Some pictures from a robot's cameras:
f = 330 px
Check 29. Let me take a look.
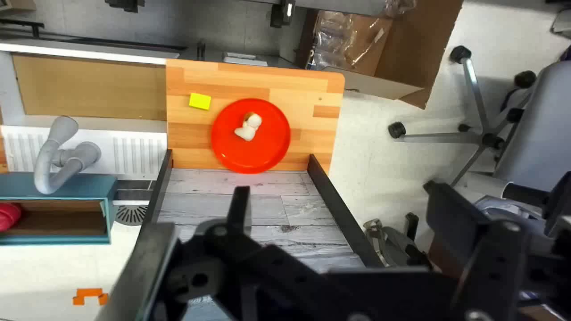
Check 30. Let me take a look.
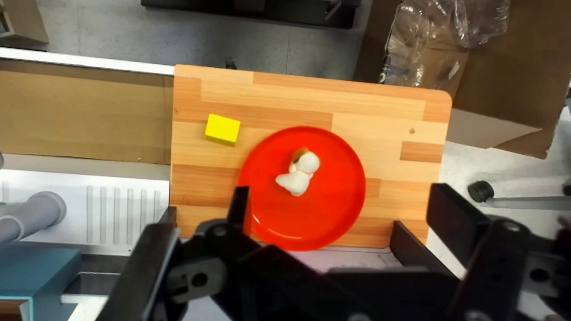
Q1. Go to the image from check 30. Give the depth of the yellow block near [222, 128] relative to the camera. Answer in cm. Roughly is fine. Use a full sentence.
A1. The yellow block near [222, 128] has a depth from the camera of 43 cm.

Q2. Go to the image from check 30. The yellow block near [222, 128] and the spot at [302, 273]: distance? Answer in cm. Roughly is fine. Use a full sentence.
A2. The distance from the yellow block near [222, 128] to the spot at [302, 273] is 36 cm.

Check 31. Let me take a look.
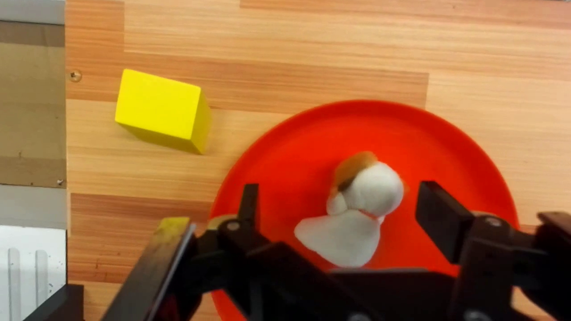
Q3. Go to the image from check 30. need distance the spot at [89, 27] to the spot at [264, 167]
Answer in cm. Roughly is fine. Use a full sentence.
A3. From the spot at [89, 27] to the spot at [264, 167] it is 83 cm.

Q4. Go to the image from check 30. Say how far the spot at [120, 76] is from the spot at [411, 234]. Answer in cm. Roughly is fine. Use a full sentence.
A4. From the spot at [120, 76] to the spot at [411, 234] it is 49 cm.

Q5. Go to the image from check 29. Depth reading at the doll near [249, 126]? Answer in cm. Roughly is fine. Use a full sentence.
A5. The distance between the lens and the doll near [249, 126] is 72 cm.

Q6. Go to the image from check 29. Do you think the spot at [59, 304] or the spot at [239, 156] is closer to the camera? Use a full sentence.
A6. For the spot at [59, 304] versus the spot at [239, 156], closer to the camera is the spot at [239, 156].

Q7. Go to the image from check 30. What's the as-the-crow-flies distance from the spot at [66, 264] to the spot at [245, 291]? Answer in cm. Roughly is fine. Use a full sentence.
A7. The distance separating the spot at [66, 264] and the spot at [245, 291] is roughly 42 cm.

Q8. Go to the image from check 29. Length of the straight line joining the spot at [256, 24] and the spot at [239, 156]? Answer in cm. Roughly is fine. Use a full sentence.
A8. The actual distance between the spot at [256, 24] and the spot at [239, 156] is close to 67 cm.

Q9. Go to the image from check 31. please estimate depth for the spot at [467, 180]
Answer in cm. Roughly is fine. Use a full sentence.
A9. The z-distance from the camera to the spot at [467, 180] is 20 cm.

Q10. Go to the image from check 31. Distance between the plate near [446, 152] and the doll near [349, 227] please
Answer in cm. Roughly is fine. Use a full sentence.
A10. The doll near [349, 227] lies at a distance from the plate near [446, 152] of about 8 cm.

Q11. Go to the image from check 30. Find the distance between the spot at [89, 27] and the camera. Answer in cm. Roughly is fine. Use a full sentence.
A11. Looking through the camera, the spot at [89, 27] is about 96 cm away.

